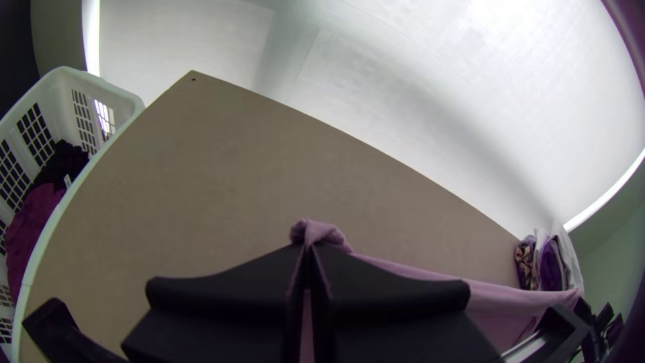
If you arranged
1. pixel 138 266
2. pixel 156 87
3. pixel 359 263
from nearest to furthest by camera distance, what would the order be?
pixel 359 263
pixel 138 266
pixel 156 87

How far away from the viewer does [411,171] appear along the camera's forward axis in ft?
1.358

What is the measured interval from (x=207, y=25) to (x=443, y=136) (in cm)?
52.6

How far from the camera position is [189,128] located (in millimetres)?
283

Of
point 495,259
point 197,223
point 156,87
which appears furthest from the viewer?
point 156,87

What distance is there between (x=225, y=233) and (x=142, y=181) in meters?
0.119

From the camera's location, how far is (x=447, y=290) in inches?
1.52

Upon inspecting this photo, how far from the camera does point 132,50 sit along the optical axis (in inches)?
14.12

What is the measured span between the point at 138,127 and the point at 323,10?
329 mm

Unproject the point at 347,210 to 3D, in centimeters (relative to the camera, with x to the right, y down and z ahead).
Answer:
(5.4, 3.3, 30.5)

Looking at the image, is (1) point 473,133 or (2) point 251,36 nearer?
(2) point 251,36

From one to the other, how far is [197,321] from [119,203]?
24.3cm

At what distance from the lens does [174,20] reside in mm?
312

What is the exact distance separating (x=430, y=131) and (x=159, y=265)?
0.511 m

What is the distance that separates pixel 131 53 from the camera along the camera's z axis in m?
0.366

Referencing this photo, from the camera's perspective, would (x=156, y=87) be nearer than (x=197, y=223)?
No

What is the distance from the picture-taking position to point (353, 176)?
344mm

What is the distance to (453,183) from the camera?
0.520m

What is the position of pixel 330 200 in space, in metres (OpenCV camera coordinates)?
(0.031, 0.019, 0.303)

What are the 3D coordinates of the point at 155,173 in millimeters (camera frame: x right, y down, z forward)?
(-178, -15, 232)

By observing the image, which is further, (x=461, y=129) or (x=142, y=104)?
(x=461, y=129)

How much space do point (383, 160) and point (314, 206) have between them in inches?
7.22

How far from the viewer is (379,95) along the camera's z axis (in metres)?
0.398
